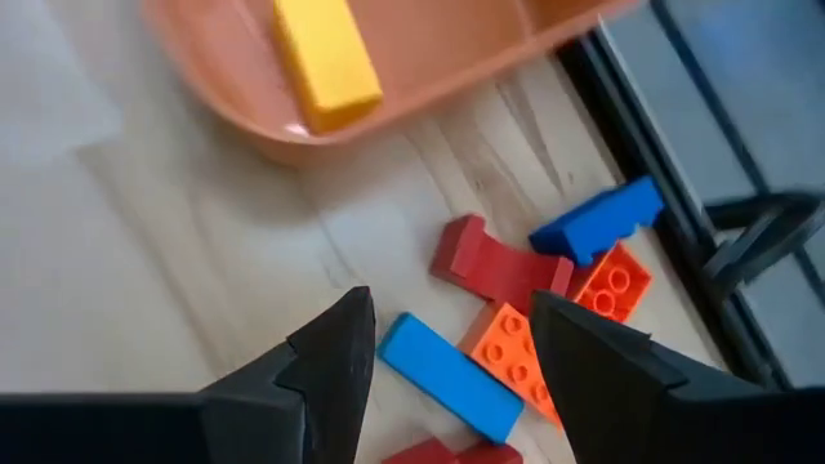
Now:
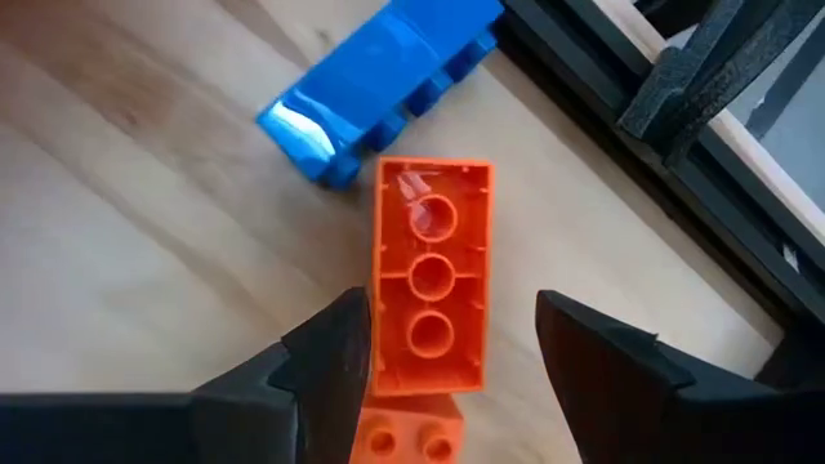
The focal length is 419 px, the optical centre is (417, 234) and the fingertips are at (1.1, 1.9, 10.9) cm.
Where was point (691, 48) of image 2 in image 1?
[738, 243]
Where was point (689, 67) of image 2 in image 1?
[736, 252]
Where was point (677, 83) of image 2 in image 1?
[731, 258]
